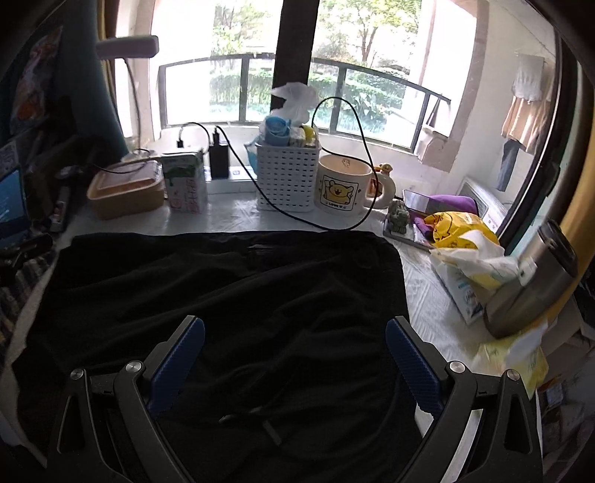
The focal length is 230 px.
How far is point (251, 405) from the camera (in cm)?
16.9
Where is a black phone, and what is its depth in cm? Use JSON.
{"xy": [416, 201], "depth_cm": 42.3}
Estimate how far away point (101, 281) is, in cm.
24.0
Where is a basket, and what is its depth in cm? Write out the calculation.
Pixel: (286, 171)
Edges: (257, 177), (315, 179)
Size in pixels = √((315 − 257)² + (179 − 177)²) = 58 px
Physical size ≈ 9.4 cm
Depth = focal length × physical size / size in pixels = 230 × 9.4 / 58 = 37.3 cm
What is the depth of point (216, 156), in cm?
40.1
